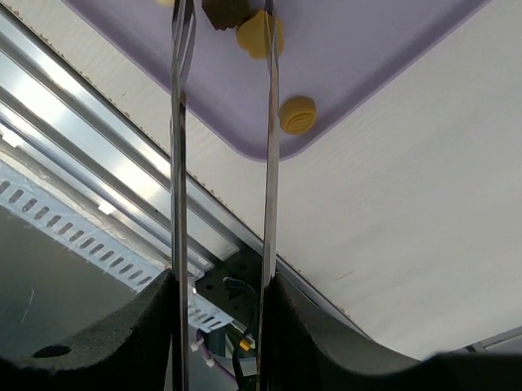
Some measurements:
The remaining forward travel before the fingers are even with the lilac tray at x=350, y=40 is 15.0 centimetres.
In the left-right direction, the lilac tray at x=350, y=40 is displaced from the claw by 7.4 centimetres to the right.
